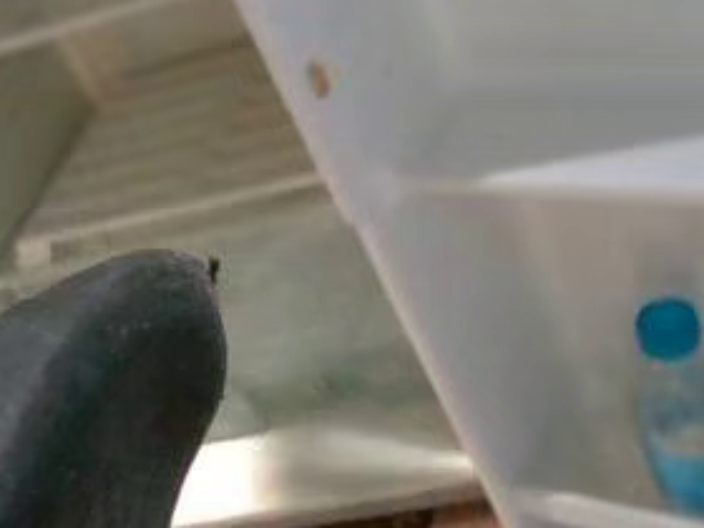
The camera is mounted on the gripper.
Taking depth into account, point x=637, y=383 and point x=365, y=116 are 20.7 cm apart.
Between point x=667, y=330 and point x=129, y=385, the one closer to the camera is point x=129, y=385.
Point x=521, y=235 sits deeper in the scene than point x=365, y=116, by 7.2 cm.
